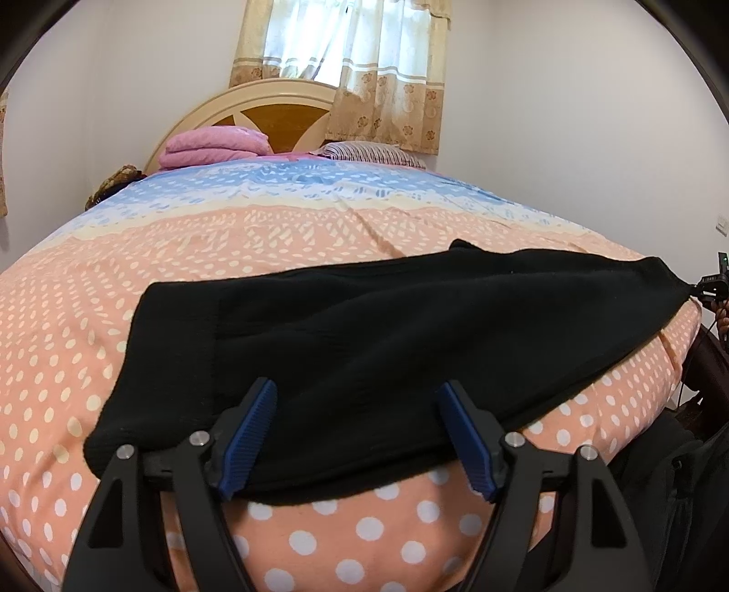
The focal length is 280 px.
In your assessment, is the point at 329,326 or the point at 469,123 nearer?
the point at 329,326

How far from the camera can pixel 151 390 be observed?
0.093 m

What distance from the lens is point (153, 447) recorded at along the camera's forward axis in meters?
0.075

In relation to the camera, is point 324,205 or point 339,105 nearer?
point 324,205

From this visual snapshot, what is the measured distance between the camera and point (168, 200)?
0.423 meters

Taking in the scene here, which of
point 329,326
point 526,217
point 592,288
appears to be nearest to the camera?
point 329,326

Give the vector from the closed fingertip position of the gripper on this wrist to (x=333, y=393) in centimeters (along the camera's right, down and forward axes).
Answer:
(-0.9, -0.1, -2.2)

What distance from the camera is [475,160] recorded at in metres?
1.935

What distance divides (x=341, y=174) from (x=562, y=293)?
0.729 m

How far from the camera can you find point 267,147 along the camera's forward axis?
122.3 centimetres

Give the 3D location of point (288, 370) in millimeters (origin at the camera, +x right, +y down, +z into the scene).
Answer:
(-29, 26, 115)

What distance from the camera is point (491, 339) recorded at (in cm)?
14.2

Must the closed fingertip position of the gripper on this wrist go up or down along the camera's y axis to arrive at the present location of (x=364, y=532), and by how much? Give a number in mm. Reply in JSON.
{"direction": "down", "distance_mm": 42}

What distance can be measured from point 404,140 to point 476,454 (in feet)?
6.773

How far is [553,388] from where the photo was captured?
12.4 cm

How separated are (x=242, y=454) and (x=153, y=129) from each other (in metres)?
2.062

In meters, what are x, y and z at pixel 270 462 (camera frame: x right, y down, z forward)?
(-0.031, 0.055, 0.087)

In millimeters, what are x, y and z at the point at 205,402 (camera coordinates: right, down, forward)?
(-61, 37, 96)

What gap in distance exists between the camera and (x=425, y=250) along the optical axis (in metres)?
0.277

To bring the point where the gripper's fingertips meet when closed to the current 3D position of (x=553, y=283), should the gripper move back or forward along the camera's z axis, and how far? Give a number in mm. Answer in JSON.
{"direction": "forward", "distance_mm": 44}

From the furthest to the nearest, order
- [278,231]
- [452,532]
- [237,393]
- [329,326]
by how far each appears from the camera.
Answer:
[278,231] > [329,326] > [237,393] > [452,532]

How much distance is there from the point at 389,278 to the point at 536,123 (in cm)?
206.3

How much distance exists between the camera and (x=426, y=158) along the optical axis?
1851mm

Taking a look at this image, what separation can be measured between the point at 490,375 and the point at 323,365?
8.4cm

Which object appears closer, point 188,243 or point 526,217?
point 188,243

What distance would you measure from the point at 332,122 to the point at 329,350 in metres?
1.833

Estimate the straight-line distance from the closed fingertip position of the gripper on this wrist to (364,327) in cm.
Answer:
2.8
